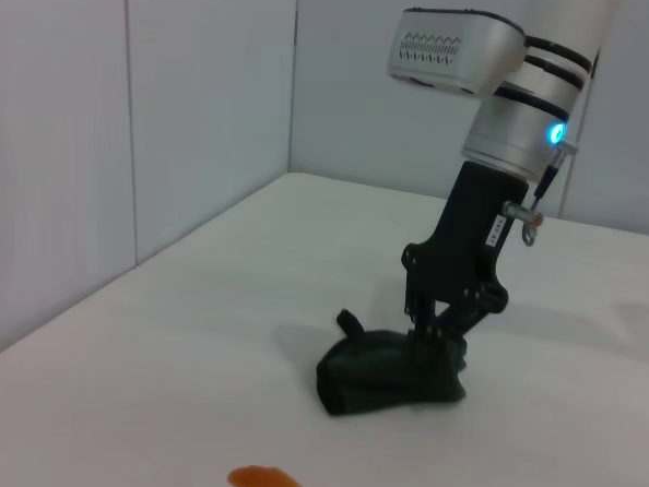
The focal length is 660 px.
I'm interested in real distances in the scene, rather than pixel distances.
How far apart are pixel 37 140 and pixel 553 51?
1.228 feet

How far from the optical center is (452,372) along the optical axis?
49.5 centimetres

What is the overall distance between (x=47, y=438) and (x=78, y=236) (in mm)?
197

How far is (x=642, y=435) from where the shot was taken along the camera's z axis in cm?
49.2

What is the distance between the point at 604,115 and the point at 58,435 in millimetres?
718

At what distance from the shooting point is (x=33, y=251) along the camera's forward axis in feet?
1.75

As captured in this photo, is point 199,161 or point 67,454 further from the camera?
point 199,161

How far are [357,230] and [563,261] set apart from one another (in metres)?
0.24

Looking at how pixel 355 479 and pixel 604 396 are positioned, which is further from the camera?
pixel 604 396

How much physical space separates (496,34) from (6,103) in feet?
1.10

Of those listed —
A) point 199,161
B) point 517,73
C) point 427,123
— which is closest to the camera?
point 517,73

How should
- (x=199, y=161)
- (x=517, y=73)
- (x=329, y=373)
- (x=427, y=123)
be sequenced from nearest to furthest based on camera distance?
(x=517, y=73) < (x=329, y=373) < (x=199, y=161) < (x=427, y=123)

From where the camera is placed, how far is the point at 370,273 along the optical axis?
2.297 feet

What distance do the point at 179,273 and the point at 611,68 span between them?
57.3 cm

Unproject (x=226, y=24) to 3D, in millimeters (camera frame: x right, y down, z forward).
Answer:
(-108, -243, 740)

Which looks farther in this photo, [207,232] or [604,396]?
[207,232]

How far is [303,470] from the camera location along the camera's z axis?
429mm

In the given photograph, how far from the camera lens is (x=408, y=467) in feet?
1.44

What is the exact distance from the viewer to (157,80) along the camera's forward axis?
0.64 m

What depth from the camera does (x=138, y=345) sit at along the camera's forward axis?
0.54 metres

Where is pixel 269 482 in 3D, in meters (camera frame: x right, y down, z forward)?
(-0.034, 0.149, 0.417)

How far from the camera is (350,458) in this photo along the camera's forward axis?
0.44 meters

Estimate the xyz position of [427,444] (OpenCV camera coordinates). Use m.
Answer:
(0.071, 0.139, 0.461)
